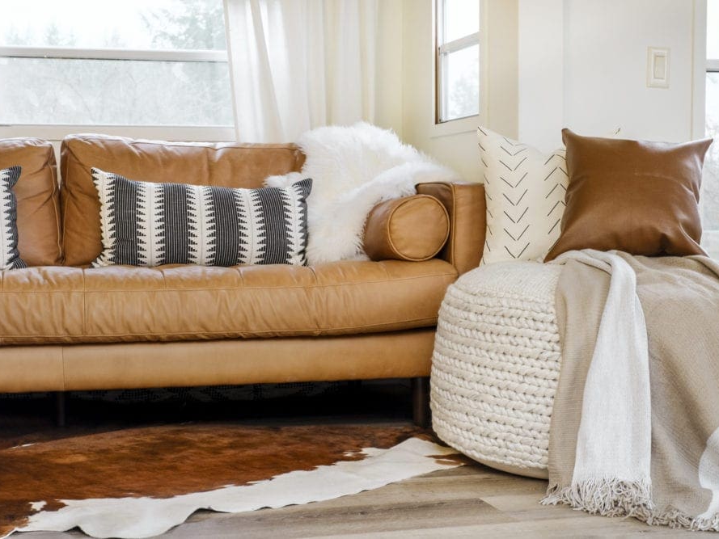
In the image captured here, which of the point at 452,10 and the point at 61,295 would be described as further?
the point at 452,10

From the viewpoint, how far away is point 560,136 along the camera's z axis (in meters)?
3.04

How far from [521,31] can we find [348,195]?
0.88 meters

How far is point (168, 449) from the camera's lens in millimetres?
2260

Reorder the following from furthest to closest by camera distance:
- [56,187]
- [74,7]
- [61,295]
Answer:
[74,7] → [56,187] → [61,295]

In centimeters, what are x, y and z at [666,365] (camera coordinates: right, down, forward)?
(69, 21, 184)

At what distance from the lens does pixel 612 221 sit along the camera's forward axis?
2.39 meters

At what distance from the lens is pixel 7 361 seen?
2.27m

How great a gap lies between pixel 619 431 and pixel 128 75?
280 centimetres

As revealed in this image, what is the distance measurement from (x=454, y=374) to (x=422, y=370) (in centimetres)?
37

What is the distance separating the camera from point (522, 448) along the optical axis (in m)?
1.94

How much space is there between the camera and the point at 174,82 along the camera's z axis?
3.76 m

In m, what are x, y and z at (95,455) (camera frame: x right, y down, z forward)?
(-0.72, 0.50, 2.21)

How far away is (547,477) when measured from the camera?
197 centimetres

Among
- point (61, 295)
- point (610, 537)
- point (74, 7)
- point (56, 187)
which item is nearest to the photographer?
point (610, 537)

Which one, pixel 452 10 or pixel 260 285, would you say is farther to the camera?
pixel 452 10

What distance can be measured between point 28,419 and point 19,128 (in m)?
1.49

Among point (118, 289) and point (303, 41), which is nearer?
point (118, 289)

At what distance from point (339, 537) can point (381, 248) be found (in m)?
1.13

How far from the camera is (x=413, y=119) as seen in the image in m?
3.83

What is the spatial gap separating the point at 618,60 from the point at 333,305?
158cm

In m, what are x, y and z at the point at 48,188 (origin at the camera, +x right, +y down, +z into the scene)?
(-1.15, -0.30, 2.99)

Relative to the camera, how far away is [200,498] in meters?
1.85
